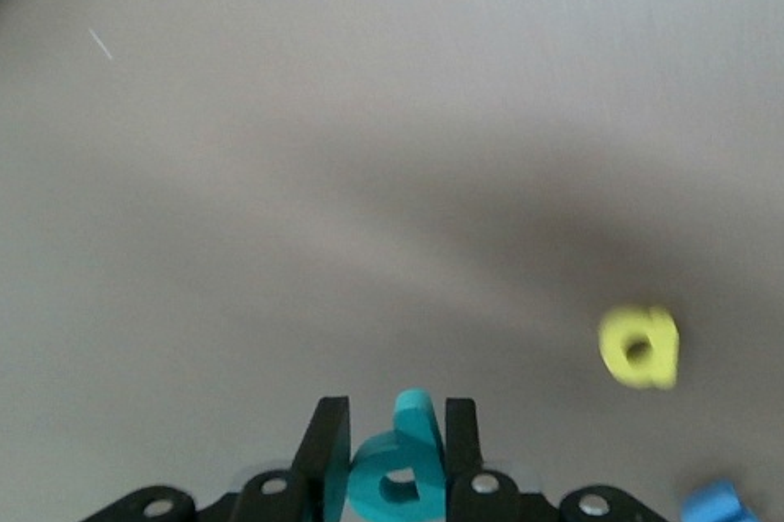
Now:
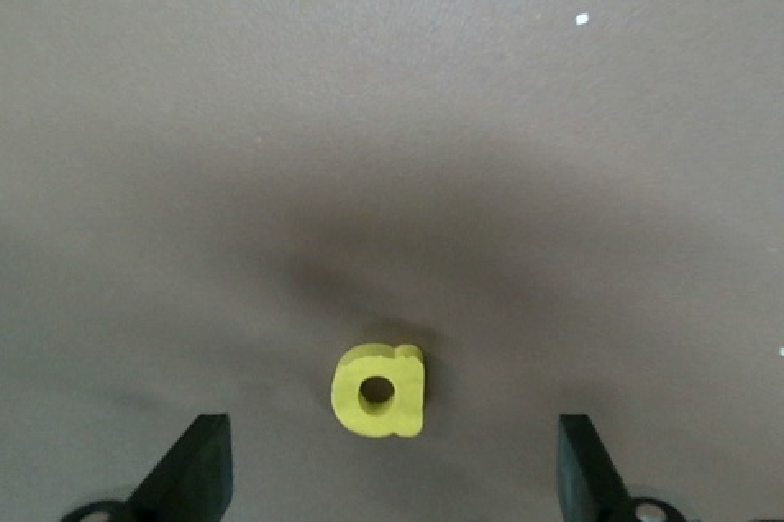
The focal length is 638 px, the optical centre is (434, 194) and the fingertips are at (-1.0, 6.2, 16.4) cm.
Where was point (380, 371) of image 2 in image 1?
[644, 332]
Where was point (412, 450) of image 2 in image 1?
[664, 399]
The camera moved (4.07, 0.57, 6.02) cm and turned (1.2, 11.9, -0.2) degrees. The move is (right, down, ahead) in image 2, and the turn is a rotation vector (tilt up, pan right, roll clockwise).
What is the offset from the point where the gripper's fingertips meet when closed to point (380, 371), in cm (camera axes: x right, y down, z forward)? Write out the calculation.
Match in image 1: (644, 332)
Lens distortion: small
Without the rotation = (644, 332) rotated by (-1.2, -11.9, 0.2) degrees = (505, 340)
Shift in x = 505 − 380 = 125 px
Pixels from centre = 505 − 434 = 71 px
Depth = (focal length × move right − pixels from centre × move ahead) ÷ shift = (638 × 4.07 − 71 × 6.02) ÷ 125 = (2596.66 − 427.42) ÷ 125 = 2169.24 ÷ 125 = 17.4 cm
Right of the camera = (x − centre x) × depth ÷ focal length = (380 − 434) × 17.4 ÷ 638 = -1.5 cm
Down from the camera = (y − centre y) × depth ÷ focal length = (371 − 194) × 17.4 ÷ 638 = 4.8 cm
Offset = (right, down, depth) − fingertips = (-1.5, 4.8, 17.4) − (-1.0, 6.2, 16.4) = (-0.5, -1.4, 1.0) cm
Between the fingers? maybe
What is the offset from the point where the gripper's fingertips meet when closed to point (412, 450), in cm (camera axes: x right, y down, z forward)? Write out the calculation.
Match in image 1: (664, 399)
Lens distortion: small
Without the rotation = (664, 399) rotated by (-1.2, -11.9, 0.2) degrees = (523, 404)
Shift in x = 523 − 412 = 111 px
Pixels from centre = 523 − 434 = 89 px
Depth = (focal length × move right − pixels from centre × move ahead) ÷ shift = (638 × 4.07 − 89 × 6.02) ÷ 111 = (2596.66 − 535.78) ÷ 111 = 2060.88 ÷ 111 = 18.6 cm
Right of the camera = (x − centre x) × depth ÷ focal length = (412 − 434) × 18.6 ÷ 638 = -0.6 cm
Down from the camera = (y − centre y) × depth ÷ focal length = (450 − 194) × 18.6 ÷ 638 = 7.5 cm
Offset = (right, down, depth) − fingertips = (-0.6, 7.5, 18.6) − (-1.0, 6.2, 16.4) = (0.4, 1.3, 2.2) cm
Between the fingers? no
